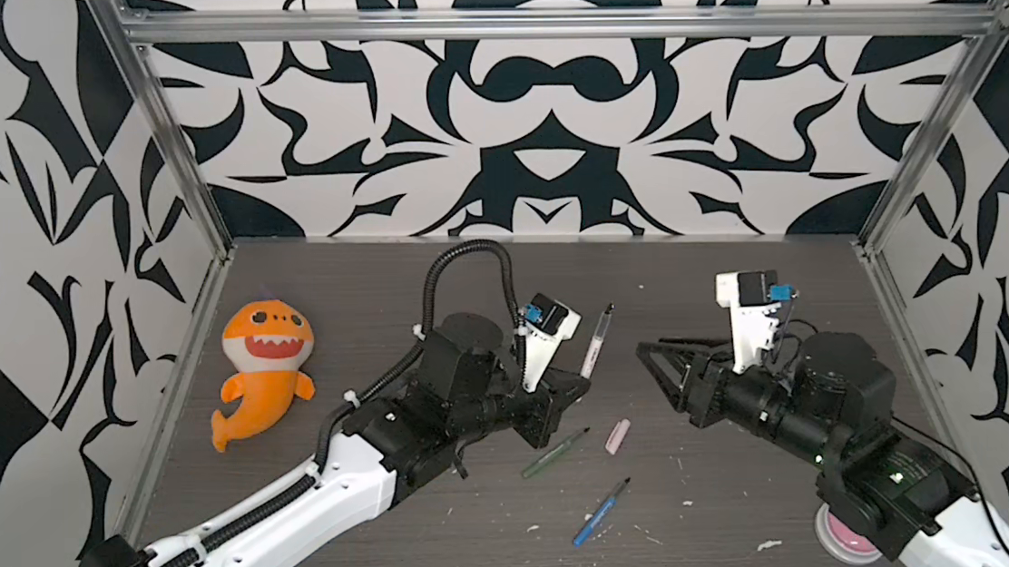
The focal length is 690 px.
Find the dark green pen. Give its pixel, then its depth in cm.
(539, 464), 95.8 cm
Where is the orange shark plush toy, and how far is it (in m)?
(267, 344), 0.985 m
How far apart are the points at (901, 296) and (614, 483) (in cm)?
67.4
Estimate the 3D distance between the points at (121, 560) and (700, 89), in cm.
97.3
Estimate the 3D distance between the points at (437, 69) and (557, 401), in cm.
60.6
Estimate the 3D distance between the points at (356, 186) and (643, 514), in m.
0.730
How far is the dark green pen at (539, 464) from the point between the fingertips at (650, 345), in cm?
32.7
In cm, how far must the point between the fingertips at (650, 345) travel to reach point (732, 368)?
10.4
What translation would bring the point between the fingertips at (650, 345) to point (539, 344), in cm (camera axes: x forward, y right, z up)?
-1.6, -11.4, 0.2
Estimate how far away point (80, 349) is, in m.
0.898
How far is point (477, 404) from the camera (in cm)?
65.0
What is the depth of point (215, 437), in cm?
94.6
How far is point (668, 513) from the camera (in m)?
0.917
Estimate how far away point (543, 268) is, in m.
1.263
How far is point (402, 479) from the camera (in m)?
0.568
